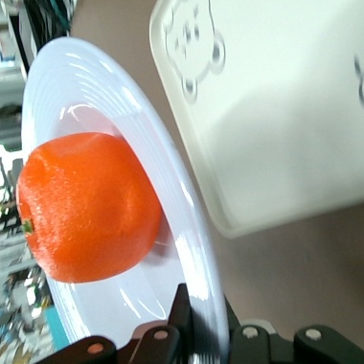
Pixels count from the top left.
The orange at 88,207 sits 16.2 cm from the camera.
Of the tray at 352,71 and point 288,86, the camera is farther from point 288,86.
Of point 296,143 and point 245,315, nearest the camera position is point 296,143.
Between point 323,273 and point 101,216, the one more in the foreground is point 101,216.
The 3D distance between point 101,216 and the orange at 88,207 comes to 0.6 cm.
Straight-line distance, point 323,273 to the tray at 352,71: 16.6 cm.
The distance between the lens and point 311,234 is 29.9 cm.
